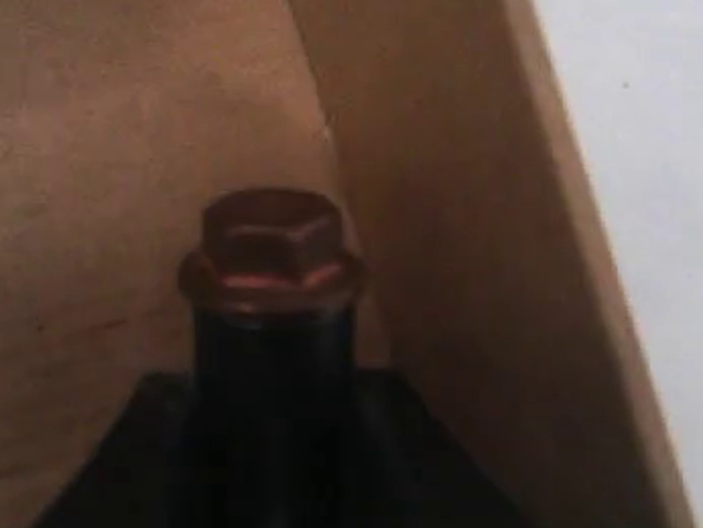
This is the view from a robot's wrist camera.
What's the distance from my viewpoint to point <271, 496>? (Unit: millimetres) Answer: Roughly 107 millimetres
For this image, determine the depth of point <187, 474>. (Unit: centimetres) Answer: Roughly 9.9 centimetres
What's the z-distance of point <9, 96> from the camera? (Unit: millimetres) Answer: Roughly 129 millimetres
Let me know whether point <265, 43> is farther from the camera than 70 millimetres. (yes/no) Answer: Yes
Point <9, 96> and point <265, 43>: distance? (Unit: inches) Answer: Roughly 1.5 inches
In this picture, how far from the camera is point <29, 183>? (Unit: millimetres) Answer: Roughly 130 millimetres
